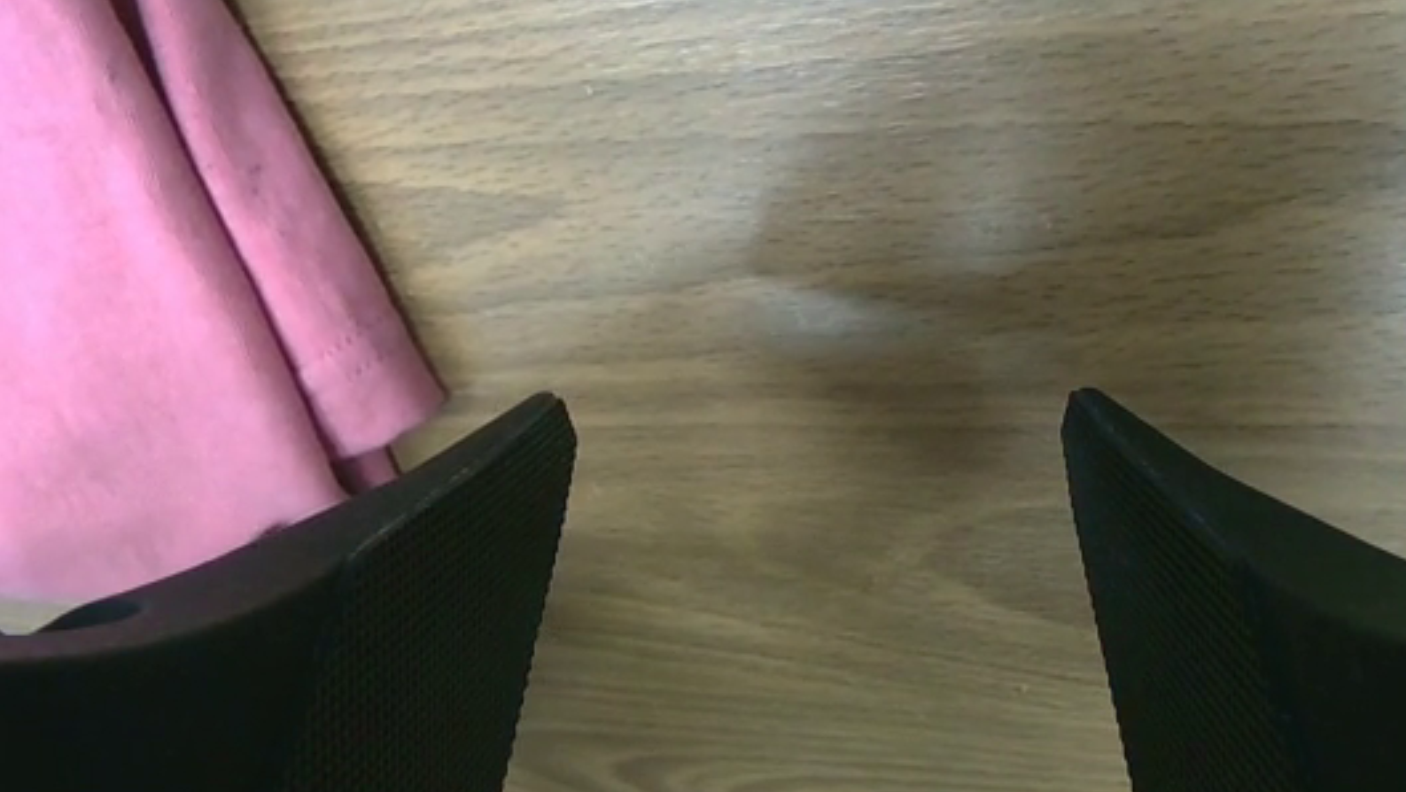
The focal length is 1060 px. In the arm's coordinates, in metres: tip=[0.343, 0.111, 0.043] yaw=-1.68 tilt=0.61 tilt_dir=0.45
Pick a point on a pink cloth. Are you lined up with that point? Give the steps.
Pink cloth: at (203, 346)
Going straight down, the gripper lands at: (870, 350)
Error right in the image ~ -0.127 m
Error up in the image ~ -0.009 m
Image right, in the arm's axes = (cos(yaw), sin(yaw)) = (cos(-1.68), sin(-1.68)) = (-0.109, -0.994)
Image up, in the arm's axes = (-sin(yaw), cos(yaw)) = (0.994, -0.109)
Move = error right * image right + error up * image up = -0.127 * (-0.109, -0.994) + (-0.009) * (0.994, -0.109) = (0.005, 0.127) m
Target = tip + move = (0.343, 0.111) + (0.005, 0.127) = (0.348, 0.238) m
Length of the move = sqrt(0.005**2 + 0.127**2) = 0.127 m
Lined up (within 0.02 m)? 0.127 >= 0.02, so no
